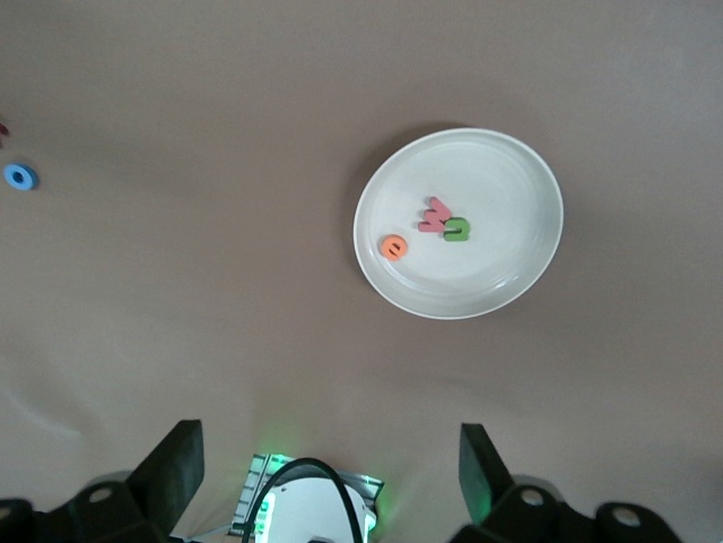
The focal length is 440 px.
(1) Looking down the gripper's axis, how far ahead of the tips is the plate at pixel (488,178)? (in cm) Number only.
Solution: 25.8
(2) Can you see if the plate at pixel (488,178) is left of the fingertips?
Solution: no
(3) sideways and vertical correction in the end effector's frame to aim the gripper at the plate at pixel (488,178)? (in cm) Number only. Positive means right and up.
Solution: [12.9, 11.9]
